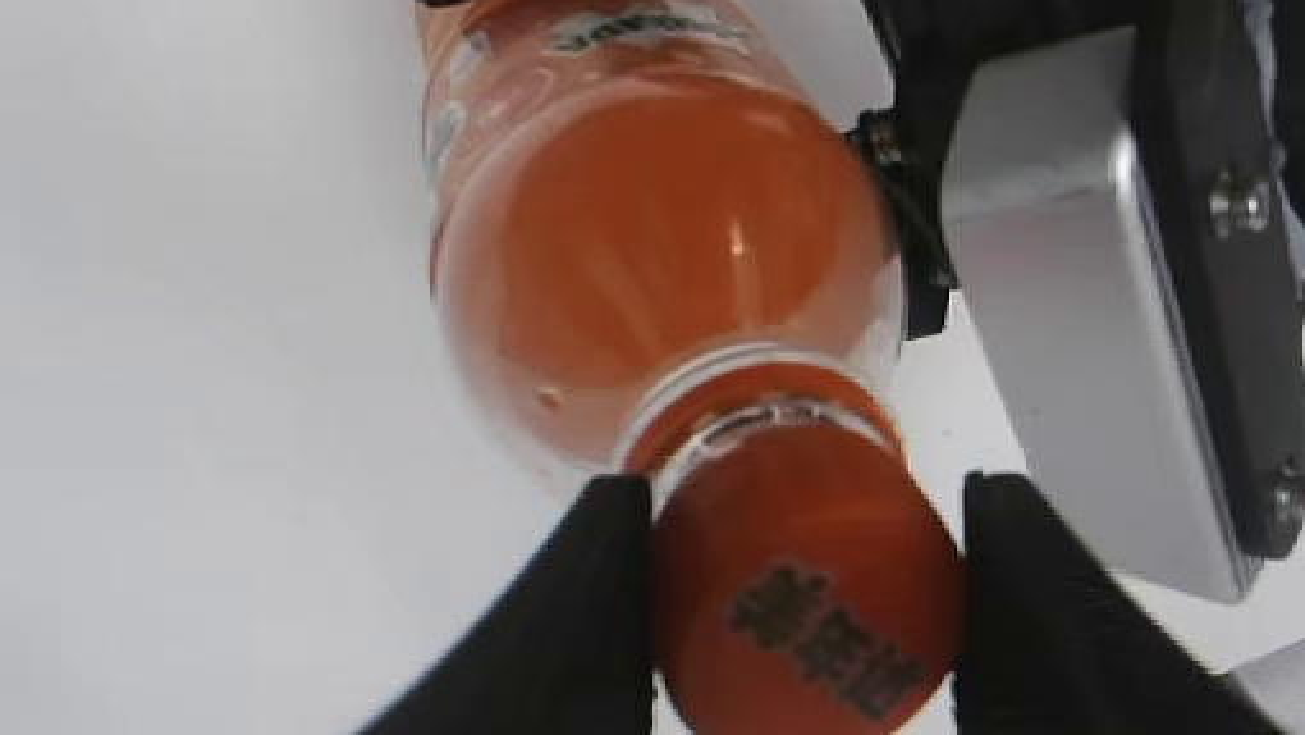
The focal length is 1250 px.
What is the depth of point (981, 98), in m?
0.133
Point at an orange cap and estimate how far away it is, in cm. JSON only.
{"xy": [809, 585], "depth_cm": 10.6}
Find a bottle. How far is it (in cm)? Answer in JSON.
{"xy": [669, 290], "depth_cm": 14.1}
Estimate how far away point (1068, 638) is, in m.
0.088
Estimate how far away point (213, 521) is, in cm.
36.4
